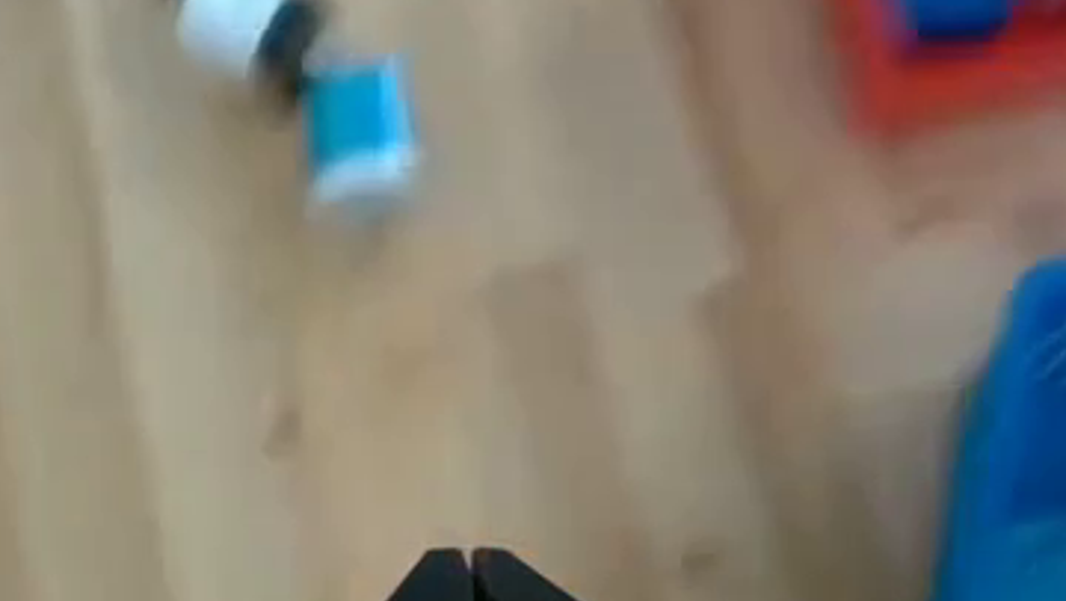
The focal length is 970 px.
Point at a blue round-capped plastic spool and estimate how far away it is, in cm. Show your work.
Position in the image: (359, 116)
Endpoints: (310, 143), (417, 134)
Apparent span = √((417 − 310)² + (143 − 134)²) = 107 px
Real span ≈ 2.9 cm
Depth = focal length × real span ÷ apparent span = 970 × 2.9 ÷ 107 = 26.3 cm
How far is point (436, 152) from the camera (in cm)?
28.7
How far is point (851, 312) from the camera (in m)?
0.261
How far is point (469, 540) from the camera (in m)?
0.270
